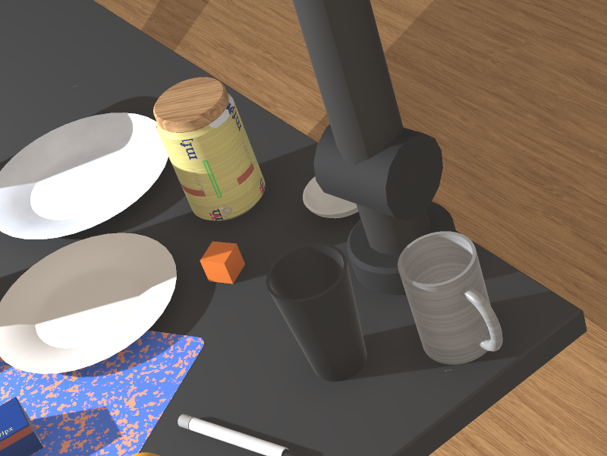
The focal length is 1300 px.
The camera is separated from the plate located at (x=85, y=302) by 4.4 ft.
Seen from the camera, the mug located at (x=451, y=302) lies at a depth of 3.5 ft.
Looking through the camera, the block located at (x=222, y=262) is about 4.2 ft away.
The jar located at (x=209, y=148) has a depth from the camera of 4.3 ft.
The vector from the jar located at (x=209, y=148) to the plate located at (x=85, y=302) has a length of 0.7 ft.
